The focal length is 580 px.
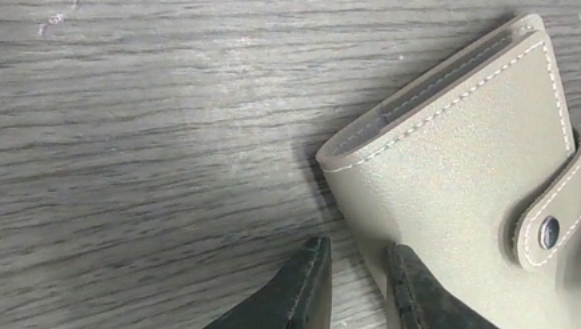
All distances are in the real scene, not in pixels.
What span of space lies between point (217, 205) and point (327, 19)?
0.168 feet

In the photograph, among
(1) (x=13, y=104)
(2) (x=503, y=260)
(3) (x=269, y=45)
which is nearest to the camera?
(1) (x=13, y=104)

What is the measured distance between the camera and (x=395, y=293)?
0.10 m

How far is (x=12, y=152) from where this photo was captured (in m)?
0.12

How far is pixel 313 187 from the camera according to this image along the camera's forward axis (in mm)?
147

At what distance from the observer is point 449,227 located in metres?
0.15

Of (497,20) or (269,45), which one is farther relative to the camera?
(497,20)

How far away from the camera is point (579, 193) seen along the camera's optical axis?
0.17 m

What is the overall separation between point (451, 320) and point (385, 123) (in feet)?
0.21

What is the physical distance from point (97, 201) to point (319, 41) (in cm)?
6.1

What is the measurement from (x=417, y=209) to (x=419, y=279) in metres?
0.03

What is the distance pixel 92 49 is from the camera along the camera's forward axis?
11.7 centimetres

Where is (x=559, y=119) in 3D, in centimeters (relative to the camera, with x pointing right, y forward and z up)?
(7.8, 15.9, 1.3)

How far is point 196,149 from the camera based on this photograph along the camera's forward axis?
0.13m

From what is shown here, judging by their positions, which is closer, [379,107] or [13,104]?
[13,104]

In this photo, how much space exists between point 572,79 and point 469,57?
5.4 centimetres

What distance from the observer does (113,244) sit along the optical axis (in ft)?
0.42

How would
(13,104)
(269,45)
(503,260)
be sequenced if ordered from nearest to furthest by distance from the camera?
1. (13,104)
2. (269,45)
3. (503,260)

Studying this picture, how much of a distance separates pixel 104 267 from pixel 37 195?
0.02 meters

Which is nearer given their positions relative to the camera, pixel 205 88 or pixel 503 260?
pixel 205 88

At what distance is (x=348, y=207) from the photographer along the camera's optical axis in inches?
5.60

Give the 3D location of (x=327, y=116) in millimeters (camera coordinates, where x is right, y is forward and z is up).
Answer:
(10, 145, 12)

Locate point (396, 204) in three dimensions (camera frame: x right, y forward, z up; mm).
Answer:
(26, 139, -10)
